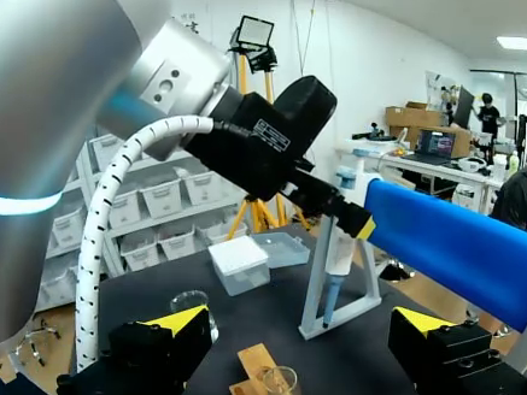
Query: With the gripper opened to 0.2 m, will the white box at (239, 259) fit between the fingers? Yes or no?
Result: Yes.
